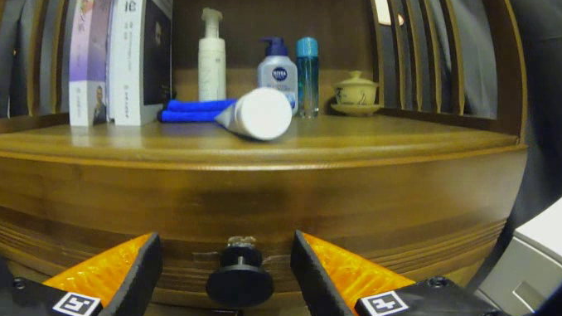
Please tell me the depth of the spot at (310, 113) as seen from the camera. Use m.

approx. 0.424 m

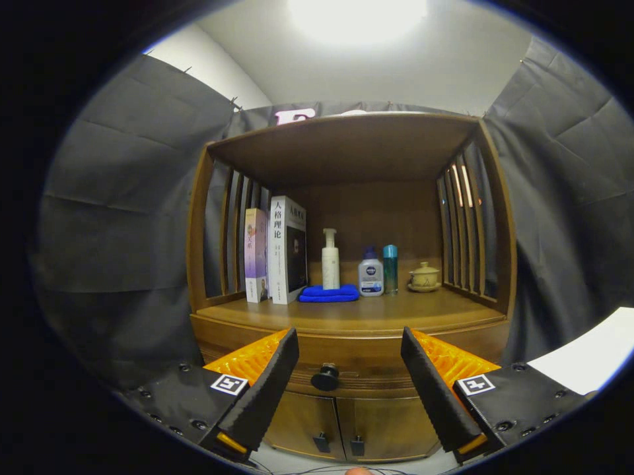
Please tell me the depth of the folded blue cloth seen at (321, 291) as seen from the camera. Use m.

approx. 0.470 m

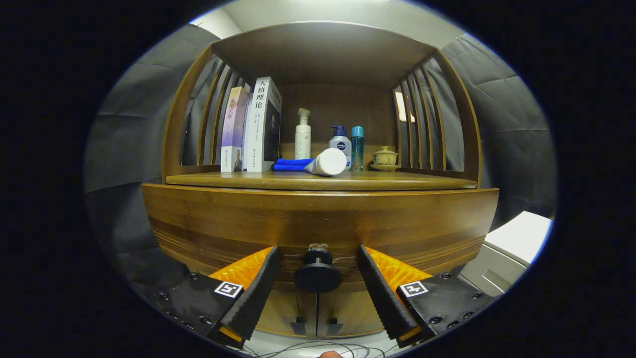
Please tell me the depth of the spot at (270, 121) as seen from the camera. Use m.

approx. 0.352 m

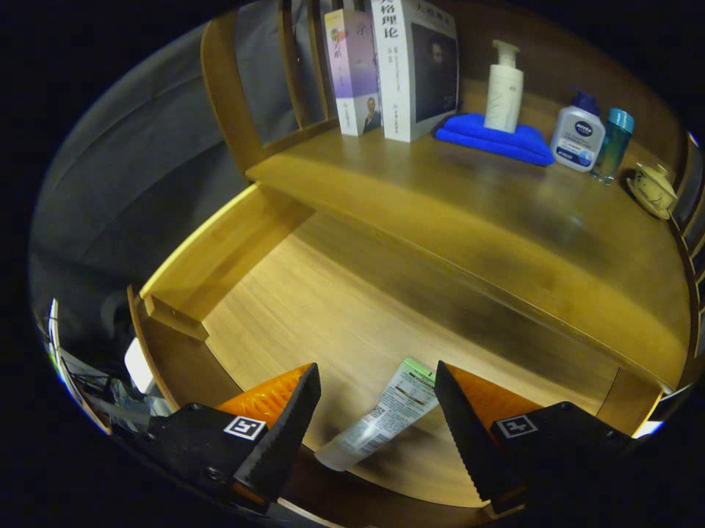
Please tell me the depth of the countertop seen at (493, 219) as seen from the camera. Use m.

approx. 0.142 m

